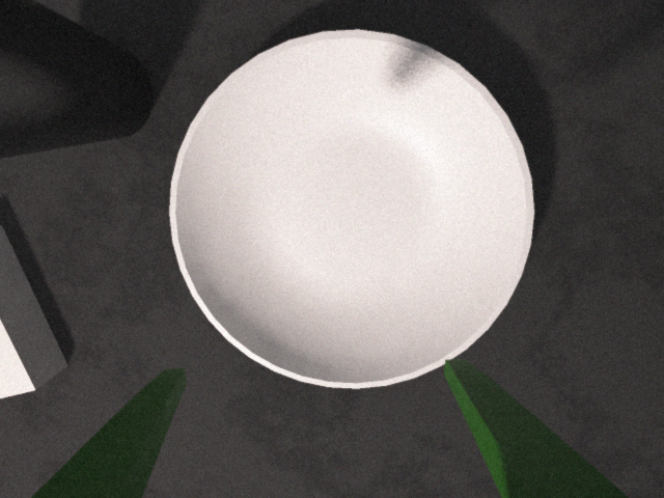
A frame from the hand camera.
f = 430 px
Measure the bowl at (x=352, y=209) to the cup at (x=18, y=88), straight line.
14.5 centimetres
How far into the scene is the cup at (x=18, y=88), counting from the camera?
12.4 centimetres
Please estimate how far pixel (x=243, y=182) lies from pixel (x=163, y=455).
19.3 centimetres
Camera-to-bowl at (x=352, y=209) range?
22.1 centimetres
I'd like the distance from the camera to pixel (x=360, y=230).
22.3 centimetres
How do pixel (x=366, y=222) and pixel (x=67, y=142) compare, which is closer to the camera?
pixel (x=67, y=142)
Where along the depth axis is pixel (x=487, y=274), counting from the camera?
20.5 centimetres
